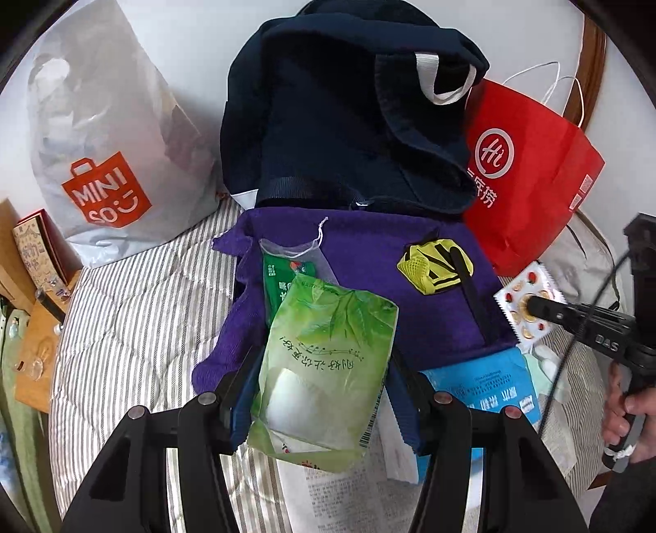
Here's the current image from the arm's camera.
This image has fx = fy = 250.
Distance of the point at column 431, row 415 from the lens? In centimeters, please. ~7.0 cm
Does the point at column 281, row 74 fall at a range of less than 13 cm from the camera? no
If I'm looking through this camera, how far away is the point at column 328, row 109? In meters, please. ~0.277 m
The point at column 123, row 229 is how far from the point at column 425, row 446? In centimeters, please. ~33.1 cm
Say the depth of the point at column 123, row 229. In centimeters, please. ~22.0 cm
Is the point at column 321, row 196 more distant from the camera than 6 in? yes
